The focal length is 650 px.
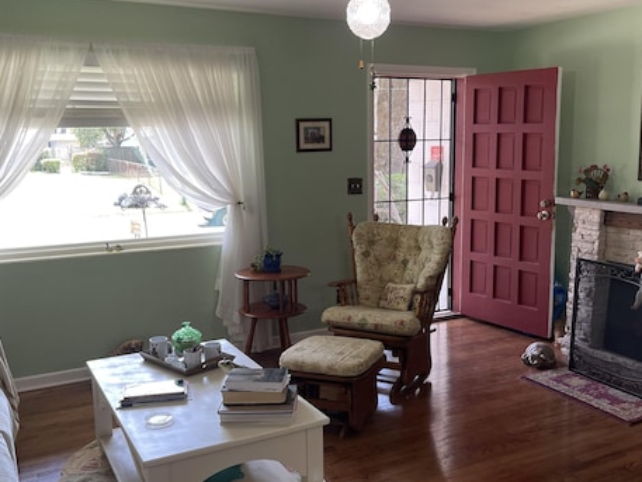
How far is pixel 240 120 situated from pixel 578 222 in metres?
2.52

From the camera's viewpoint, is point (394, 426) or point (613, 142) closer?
point (394, 426)

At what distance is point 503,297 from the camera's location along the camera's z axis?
527 cm

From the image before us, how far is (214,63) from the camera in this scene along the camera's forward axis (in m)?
4.43

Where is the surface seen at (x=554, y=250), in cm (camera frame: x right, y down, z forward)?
(177, 7, 487)

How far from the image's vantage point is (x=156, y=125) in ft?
14.1

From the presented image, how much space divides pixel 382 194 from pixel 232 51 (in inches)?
71.9

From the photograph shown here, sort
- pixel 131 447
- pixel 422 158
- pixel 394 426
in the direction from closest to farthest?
pixel 131 447
pixel 394 426
pixel 422 158

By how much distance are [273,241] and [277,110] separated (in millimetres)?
953

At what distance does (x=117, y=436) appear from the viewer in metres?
3.22

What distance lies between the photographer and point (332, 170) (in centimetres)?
499

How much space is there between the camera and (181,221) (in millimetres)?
4671

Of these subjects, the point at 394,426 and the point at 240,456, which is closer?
the point at 240,456

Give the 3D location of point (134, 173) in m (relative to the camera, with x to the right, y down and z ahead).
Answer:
(-1.28, -0.46, 4.49)

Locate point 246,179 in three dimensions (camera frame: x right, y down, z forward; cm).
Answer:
(-53, -44, 462)

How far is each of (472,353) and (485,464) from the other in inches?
65.9

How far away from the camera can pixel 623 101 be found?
4501mm

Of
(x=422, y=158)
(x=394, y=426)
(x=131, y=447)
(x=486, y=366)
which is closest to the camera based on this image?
(x=131, y=447)

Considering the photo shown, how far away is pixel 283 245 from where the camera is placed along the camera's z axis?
4844 millimetres

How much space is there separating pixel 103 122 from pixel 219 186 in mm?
852

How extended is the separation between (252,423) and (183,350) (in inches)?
30.9

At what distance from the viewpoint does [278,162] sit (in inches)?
188

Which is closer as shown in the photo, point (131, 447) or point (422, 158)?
point (131, 447)
